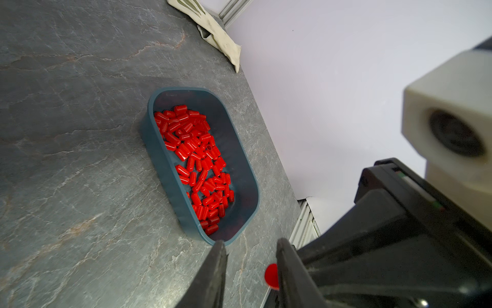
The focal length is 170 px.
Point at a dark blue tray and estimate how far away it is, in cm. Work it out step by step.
Position in the image: (198, 98)
Edge pixels: (161, 181), (242, 145)
Apparent span = sqrt((242 - 161)^2 + (181 - 145)^2) = 89 px
True span: about 16.4 cm
Distance = focal length * true span / apparent span = 170 * 16.4 / 89 = 31.3 cm
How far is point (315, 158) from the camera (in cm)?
63.7
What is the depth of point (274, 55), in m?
0.613
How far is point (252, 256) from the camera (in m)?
0.380
